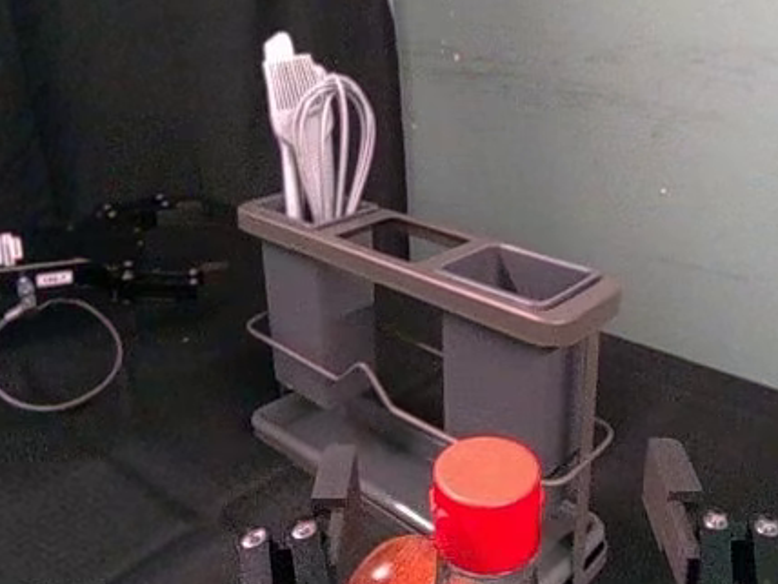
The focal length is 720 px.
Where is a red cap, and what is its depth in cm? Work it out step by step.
Pixel: (484, 492)
Edges: (487, 437), (487, 573)
Apparent span = 573 - 437 = 136 px
Physical span: about 3.4 cm
Depth = focal length * physical span / apparent span = 720 * 3.4 / 136 = 18.0 cm
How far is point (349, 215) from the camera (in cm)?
41.5
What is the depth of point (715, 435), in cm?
47.9
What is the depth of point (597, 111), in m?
0.901
